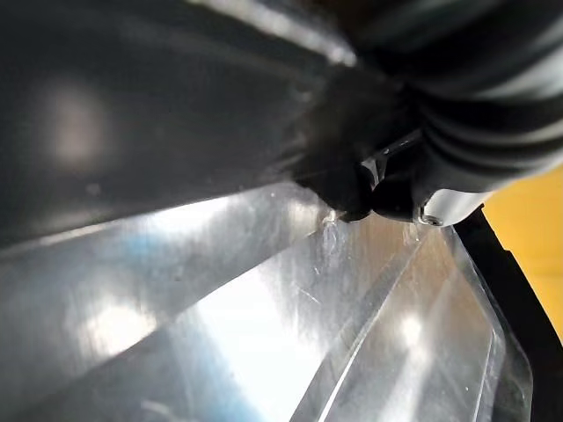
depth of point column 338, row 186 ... 120 mm.
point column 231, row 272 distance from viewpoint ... 74 mm.
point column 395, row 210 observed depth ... 110 mm.
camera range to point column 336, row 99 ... 93 mm.
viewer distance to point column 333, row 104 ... 95 mm.
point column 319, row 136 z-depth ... 109 mm.
